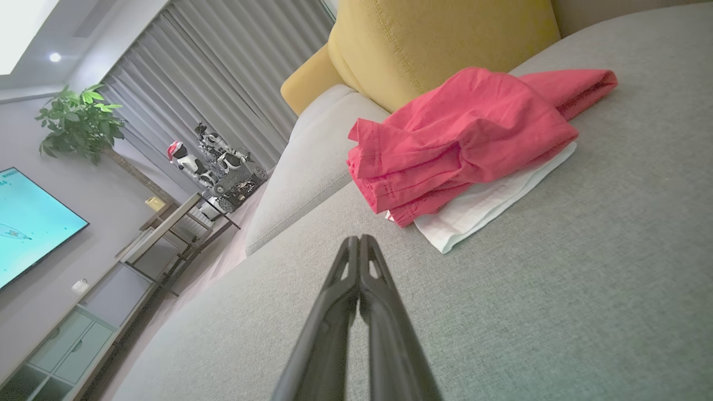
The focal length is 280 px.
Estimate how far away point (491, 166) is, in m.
0.20
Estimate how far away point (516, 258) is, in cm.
17.9
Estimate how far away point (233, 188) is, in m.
3.33
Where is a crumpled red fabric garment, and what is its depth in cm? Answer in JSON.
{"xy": [462, 134], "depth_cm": 19.5}
